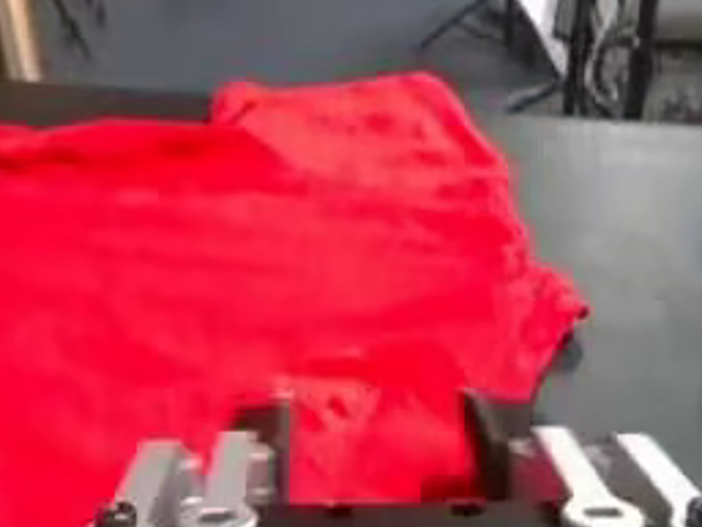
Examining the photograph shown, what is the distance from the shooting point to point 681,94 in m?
2.722

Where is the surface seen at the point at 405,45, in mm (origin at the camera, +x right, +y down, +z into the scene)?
(204, -825, 3358)

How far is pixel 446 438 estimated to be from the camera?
0.265 m

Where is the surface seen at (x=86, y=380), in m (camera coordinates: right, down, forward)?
(-0.085, 0.037, 0.290)

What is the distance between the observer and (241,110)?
48.7cm

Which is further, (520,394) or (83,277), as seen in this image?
(83,277)

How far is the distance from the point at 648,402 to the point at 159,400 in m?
0.160

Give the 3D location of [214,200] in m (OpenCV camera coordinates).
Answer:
(-0.063, -0.029, 0.412)

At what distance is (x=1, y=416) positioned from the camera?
27.3 centimetres

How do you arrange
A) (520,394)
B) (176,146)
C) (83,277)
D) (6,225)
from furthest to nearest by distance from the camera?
(176,146), (6,225), (83,277), (520,394)

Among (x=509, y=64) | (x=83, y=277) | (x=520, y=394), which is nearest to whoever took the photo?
(x=520, y=394)

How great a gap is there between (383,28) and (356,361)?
3.397 meters

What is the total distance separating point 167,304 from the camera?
335 millimetres

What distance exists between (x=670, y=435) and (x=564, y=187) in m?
0.179

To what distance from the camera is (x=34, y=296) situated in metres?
0.339

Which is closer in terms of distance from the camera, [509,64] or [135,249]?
[135,249]

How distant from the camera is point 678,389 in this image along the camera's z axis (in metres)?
0.309

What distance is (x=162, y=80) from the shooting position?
9.978 feet

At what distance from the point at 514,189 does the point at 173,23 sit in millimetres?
3435

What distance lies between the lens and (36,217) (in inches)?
15.76

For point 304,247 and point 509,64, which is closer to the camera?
point 304,247

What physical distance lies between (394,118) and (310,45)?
9.793ft

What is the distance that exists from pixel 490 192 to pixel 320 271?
10.3 cm
